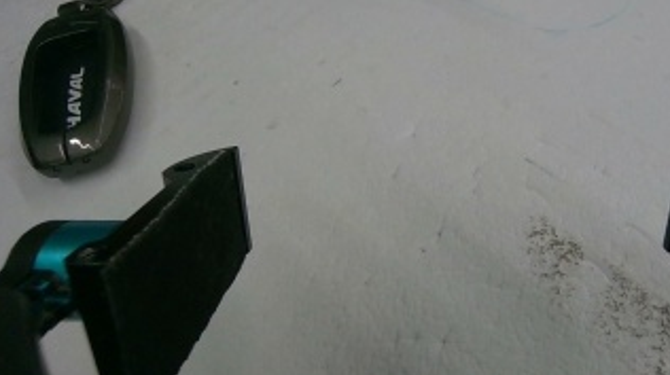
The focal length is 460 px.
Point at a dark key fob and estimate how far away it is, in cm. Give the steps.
Pixel: (77, 66)
Edge pixels: (23, 61), (129, 66)
Size in the image = sqrt((129 - 23)**2 + (66 - 61)**2) = 106 px
Real size ~ 4.1 cm
Distance = focal length * real size / size in the image = 460 * 4.1 / 106 = 17.8 cm
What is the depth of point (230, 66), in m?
0.203
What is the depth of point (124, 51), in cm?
19.3
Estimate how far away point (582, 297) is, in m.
0.136
